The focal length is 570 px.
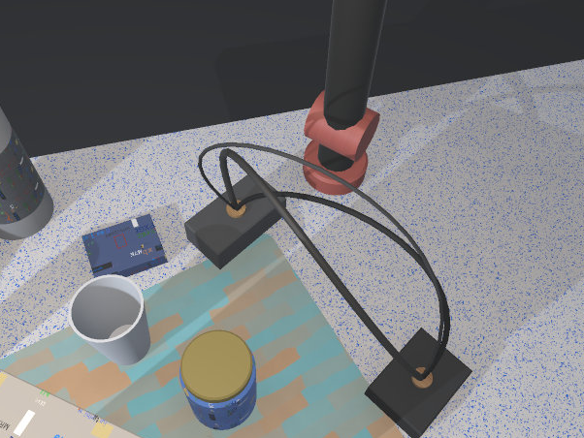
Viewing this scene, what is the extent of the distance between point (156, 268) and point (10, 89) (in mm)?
1532

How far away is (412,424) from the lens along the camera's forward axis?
0.624 metres

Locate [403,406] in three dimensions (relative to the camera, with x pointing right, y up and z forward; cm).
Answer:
(12.4, -21.0, 63.4)

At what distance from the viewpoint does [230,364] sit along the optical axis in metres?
0.556

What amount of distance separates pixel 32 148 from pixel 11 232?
1.219 meters

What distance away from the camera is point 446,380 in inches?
25.65

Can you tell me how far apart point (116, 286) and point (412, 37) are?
1883mm

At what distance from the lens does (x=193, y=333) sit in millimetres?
704

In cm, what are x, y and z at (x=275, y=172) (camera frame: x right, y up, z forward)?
(-2.3, 6.9, 83.8)

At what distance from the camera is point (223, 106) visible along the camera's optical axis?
6.489ft

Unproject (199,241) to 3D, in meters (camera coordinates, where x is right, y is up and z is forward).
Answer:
(-0.118, -0.029, 0.736)

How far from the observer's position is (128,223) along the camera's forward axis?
75.7 cm

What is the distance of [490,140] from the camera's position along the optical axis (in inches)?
35.01

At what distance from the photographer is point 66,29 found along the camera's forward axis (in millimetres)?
2136

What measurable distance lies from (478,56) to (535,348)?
5.608ft

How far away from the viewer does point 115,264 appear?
2.379 feet
